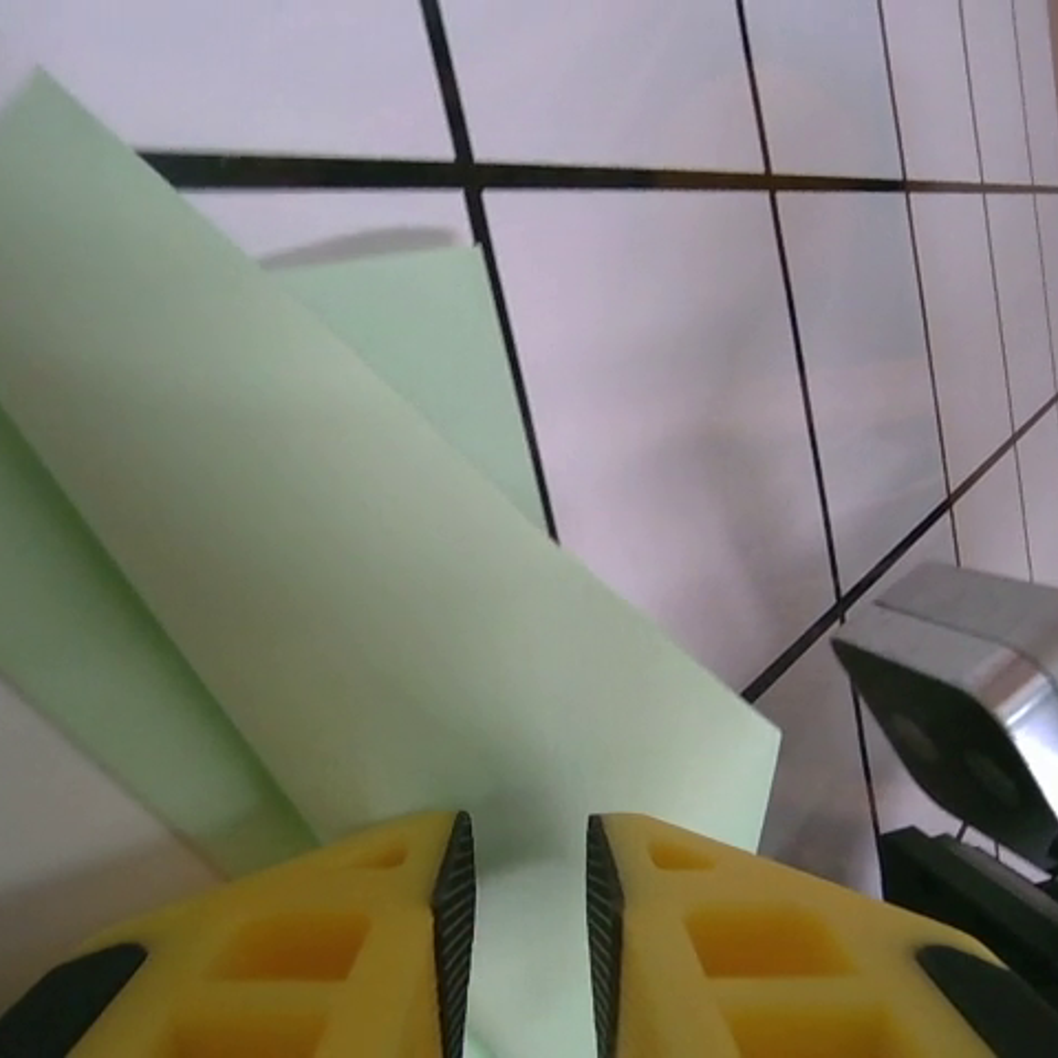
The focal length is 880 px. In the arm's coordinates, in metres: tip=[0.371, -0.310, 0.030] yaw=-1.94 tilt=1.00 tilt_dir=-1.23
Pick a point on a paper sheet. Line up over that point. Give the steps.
Paper sheet: pixel (402, 644)
Where the gripper would land: (509, 847)
Error right in the picture ≈ -0.017 m
Error up in the picture ≈ 0.022 m
Picture right, in the arm's axes = (cos(yaw), sin(yaw)) = (cos(-1.94), sin(-1.94)) = (-0.361, -0.933)
Picture up, in the arm's axes = (-sin(yaw), cos(yaw)) = (0.933, -0.361)
Move = error right × picture right + error up × picture up = -0.017 × (-0.361, -0.933) + 0.022 × (0.933, -0.361) = (0.027, 0.008) m
Target = tip + move = (0.371, -0.310) + (0.027, 0.008) = (0.398, -0.302) m
Distance to move = √(0.027² + 0.008²) = 0.028 m
Lined up already (within 0.02 m)? 0.028 ≥ 0.02, so no
